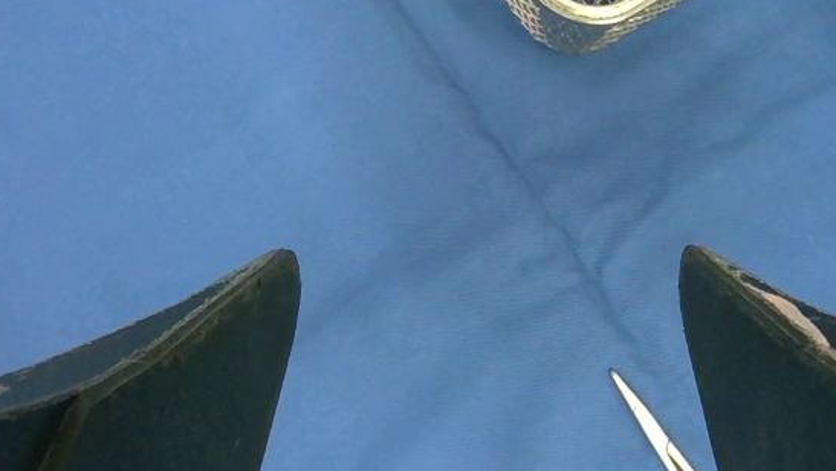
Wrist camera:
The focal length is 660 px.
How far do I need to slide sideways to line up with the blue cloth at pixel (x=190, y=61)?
Around 13.2 centimeters to the left.
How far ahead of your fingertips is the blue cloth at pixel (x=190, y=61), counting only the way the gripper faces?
Close to 14.7 centimeters.
